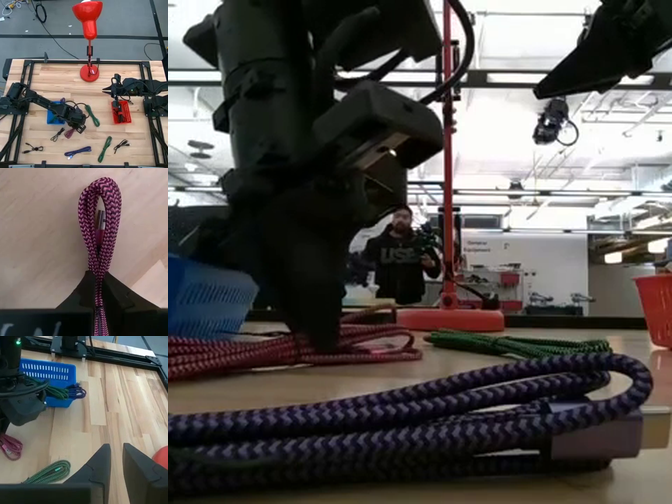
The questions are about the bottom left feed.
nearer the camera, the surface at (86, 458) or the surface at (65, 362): The surface at (86, 458).
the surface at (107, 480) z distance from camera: 6.5 centimetres.
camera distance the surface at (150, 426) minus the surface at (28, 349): -14.1 centimetres.
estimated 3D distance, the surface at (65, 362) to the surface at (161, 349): 312.6 centimetres.
